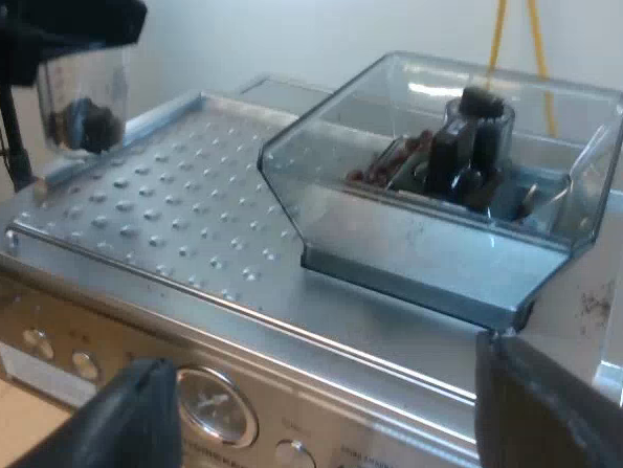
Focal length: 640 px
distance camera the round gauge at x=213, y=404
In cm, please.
28.3 centimetres
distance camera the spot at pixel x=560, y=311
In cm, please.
27.4 centimetres
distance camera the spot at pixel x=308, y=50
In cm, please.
117.4 centimetres
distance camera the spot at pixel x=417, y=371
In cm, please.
23.9 centimetres
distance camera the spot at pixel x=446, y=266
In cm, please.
25.5 centimetres
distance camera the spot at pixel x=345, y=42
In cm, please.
113.4 centimetres
